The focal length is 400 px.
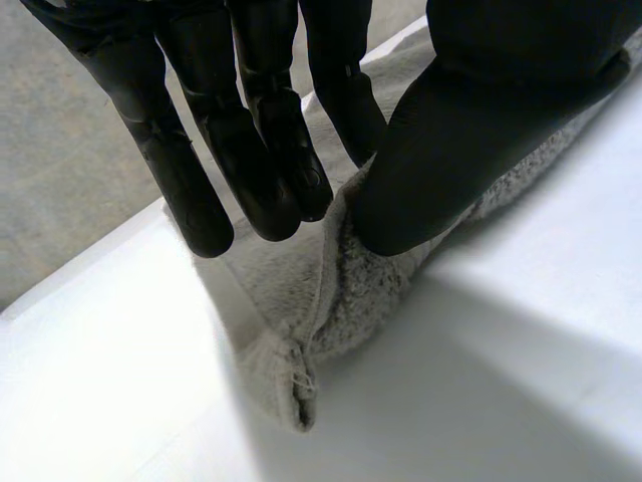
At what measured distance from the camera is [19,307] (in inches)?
20.65

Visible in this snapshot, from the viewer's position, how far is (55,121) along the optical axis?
1.802 feet

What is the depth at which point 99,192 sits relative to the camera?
59.5 cm

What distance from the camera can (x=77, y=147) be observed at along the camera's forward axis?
0.569 metres

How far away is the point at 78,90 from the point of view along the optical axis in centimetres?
55.2

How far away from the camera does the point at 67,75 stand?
54.3 centimetres

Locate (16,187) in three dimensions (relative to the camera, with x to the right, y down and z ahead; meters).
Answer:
(-0.430, -0.080, 0.549)

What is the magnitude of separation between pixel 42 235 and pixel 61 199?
6.1 centimetres

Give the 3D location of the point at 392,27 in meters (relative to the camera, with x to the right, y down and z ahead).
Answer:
(0.133, -0.407, 0.734)

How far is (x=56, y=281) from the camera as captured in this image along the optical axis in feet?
1.760

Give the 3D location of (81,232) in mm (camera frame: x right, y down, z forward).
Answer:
(-368, -18, 599)

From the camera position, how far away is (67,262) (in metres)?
0.598

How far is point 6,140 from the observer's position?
0.532 metres
